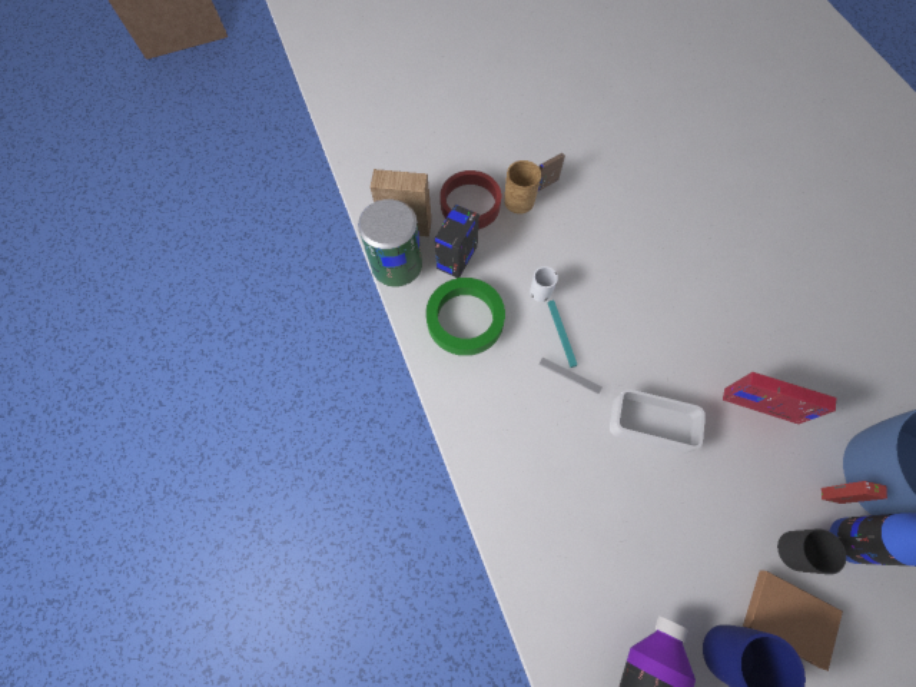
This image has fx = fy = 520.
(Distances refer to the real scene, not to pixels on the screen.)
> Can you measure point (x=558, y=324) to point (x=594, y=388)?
99 millimetres
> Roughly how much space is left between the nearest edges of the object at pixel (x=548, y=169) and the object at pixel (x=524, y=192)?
8 millimetres
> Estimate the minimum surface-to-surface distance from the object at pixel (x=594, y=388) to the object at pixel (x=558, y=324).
6 millimetres
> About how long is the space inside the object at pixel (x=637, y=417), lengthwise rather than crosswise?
97 millimetres
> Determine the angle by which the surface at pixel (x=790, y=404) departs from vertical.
2 deg
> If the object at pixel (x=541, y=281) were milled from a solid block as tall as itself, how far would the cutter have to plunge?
40 millimetres
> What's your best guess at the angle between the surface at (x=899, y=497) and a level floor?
89 deg
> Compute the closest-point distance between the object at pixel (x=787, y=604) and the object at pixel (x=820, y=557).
19 millimetres
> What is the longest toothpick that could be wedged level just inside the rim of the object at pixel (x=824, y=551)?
44 millimetres
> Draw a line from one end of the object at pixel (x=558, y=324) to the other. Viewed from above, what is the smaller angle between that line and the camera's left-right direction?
75 deg
